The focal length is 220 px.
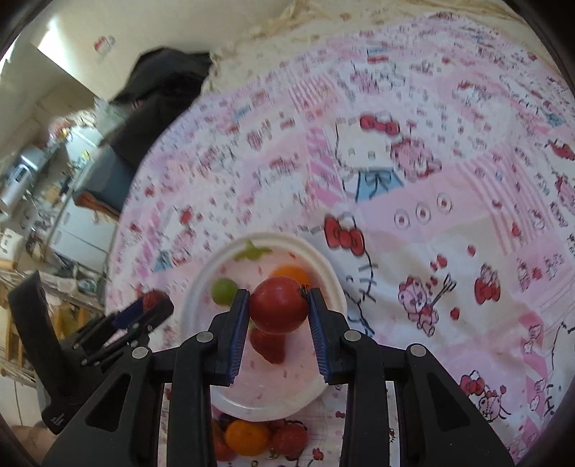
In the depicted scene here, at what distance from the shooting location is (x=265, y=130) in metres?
0.353

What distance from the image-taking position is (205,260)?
0.274 m

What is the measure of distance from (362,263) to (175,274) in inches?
9.95

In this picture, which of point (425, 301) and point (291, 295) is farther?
point (425, 301)

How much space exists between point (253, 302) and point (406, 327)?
12.4cm

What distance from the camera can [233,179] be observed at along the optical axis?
0.334 meters

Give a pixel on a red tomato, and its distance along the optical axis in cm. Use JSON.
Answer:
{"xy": [280, 304], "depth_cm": 10.3}

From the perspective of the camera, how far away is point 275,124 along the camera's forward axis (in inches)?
13.57

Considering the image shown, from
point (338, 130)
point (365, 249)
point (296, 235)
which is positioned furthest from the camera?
point (338, 130)

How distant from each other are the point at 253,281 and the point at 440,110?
1.028 ft

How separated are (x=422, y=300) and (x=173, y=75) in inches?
46.12

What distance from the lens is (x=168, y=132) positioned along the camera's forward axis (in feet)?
1.624

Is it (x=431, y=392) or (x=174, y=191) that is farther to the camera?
(x=174, y=191)

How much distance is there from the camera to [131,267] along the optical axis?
34.6cm

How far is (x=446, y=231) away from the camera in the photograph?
0.474ft

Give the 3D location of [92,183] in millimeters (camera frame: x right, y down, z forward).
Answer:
(-461, -137, 391)

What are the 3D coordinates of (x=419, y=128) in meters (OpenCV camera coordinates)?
(0.160, -0.125, 0.191)

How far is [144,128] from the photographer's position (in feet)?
1.932
